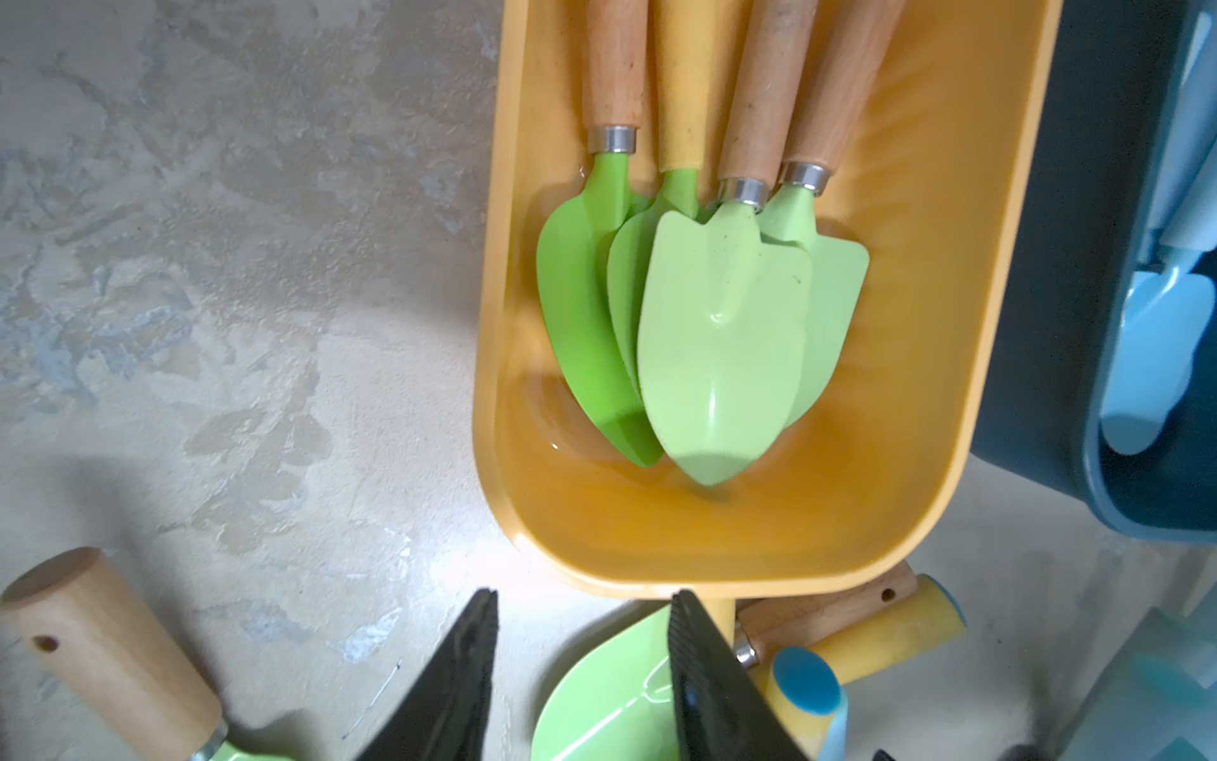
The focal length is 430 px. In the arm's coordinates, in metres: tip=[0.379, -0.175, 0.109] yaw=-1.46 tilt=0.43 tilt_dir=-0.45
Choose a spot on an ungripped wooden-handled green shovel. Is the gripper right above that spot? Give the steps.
Ungripped wooden-handled green shovel: pixel (580, 228)
Spot straight below the gripper: (576, 555)
Error right in the image ≈ 0.012 m
Error up in the image ≈ 0.093 m
Image right, in the arm's axes = (cos(yaw), sin(yaw)) = (cos(-1.46), sin(-1.46)) = (0.111, -0.994)
Image up, in the arm's axes = (-sin(yaw), cos(yaw)) = (0.994, 0.111)
Move = error right * image right + error up * image up = 0.012 * (0.111, -0.994) + 0.093 * (0.994, 0.111) = (0.094, -0.002) m
Goal = tip + move = (0.379, -0.175) + (0.094, -0.002) = (0.473, -0.177) m
Length of the move = sqrt(0.094^2 + (-0.002)^2) = 0.094 m
Lined up (within 0.02 m)? 0.094 >= 0.02, so no
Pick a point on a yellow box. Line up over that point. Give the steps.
Yellow box: pixel (826, 513)
Spot straight below the gripper: (576, 555)
Error right in the image ≈ 0.098 m
Error up in the image ≈ -0.007 m (measured in the arm's xy plane; from this camera angle, the point appears above the landing spot)
Image right, in the arm's axes = (cos(yaw), sin(yaw)) = (cos(-1.46), sin(-1.46)) = (0.111, -0.994)
Image up, in the arm's axes = (-sin(yaw), cos(yaw)) = (0.994, 0.111)
Move = error right * image right + error up * image up = 0.098 * (0.111, -0.994) + (-0.007) * (0.994, 0.111) = (0.004, -0.098) m
Goal = tip + move = (0.379, -0.175) + (0.004, -0.098) = (0.383, -0.273) m
Length of the move = sqrt(0.004^2 + (-0.098)^2) = 0.098 m
Lined up before the move (within 0.02 m)? 0.098 >= 0.02, so no
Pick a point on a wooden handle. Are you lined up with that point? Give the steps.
Wooden handle: pixel (771, 43)
Spot straight below the gripper: (576, 555)
Error right in the image ≈ 0.076 m
Error up in the image ≈ 0.151 m
Image right, in the arm's axes = (cos(yaw), sin(yaw)) = (cos(-1.46), sin(-1.46)) = (0.111, -0.994)
Image up, in the arm's axes = (-sin(yaw), cos(yaw)) = (0.994, 0.111)
Move = error right * image right + error up * image up = 0.076 * (0.111, -0.994) + 0.151 * (0.994, 0.111) = (0.159, -0.059) m
Goal = tip + move = (0.379, -0.175) + (0.159, -0.059) = (0.538, -0.234) m
Length of the move = sqrt(0.159^2 + (-0.059)^2) = 0.170 m
Lined up (within 0.02 m)? 0.170 >= 0.02, so no
